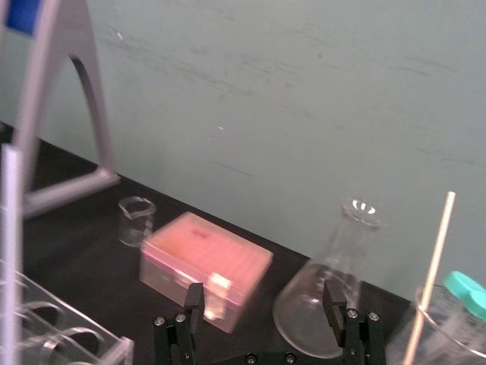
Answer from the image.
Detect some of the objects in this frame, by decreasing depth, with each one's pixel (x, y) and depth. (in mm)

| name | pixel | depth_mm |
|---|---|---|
| small glass beaker | [137, 218] | 350 |
| white plastic stand | [63, 30] | 324 |
| pink plastic box | [190, 249] | 313 |
| glass Erlenmeyer flask | [299, 316] | 295 |
| tube with teal cap | [455, 308] | 253 |
| blue plastic object | [458, 284] | 252 |

